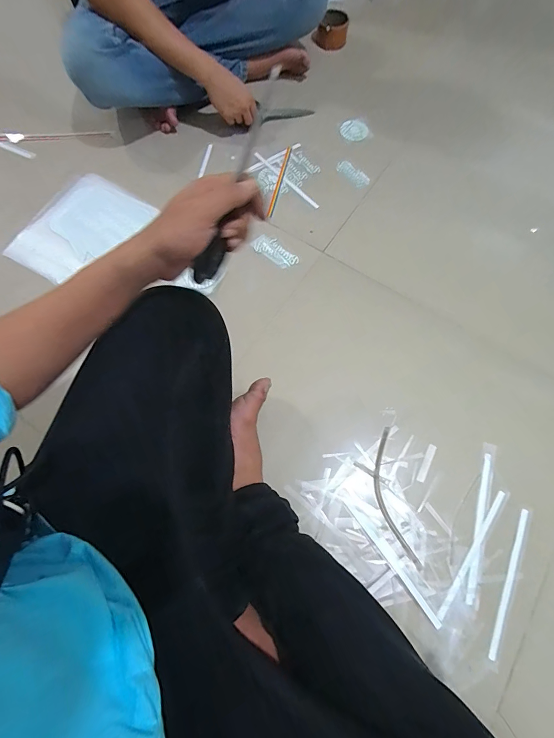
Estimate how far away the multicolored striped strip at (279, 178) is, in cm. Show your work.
Opposite edges: (289, 146), (268, 218)
Actual span ≈ 17.3 cm
Apparent span = √((289 - 268)² + (218 - 146)²) = 75 px
Focal length ≈ 350 px
Distance = focal length · actual span / apparent span = 350 · 17.3 / 75 = 80.7 cm
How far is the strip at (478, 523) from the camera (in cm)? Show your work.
Opposite edges: (490, 444), (468, 606)
Actual span ≈ 26.7 cm
Apparent span = √((490 - 468)² + (606 - 444)²) = 163 px
Distance = focal length · actual span / apparent span = 350 · 26.7 / 163 = 57.3 cm
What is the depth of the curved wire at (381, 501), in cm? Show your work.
Opposite edges: (385, 426), (416, 568)
Actual span ≈ 24.2 cm
Apparent span = √((416 - 385)² + (568 - 426)²) = 145 px
Distance = focal length · actual span / apparent span = 350 · 24.2 / 145 = 58.4 cm
